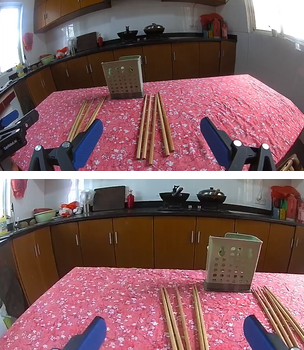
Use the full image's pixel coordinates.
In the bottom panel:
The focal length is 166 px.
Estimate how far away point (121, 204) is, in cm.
175.0
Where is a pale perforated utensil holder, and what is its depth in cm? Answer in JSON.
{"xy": [231, 264], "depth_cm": 38.3}
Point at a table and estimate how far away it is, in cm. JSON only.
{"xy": [68, 311], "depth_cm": 30.4}
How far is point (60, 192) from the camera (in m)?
1.659
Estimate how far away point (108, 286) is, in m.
0.419
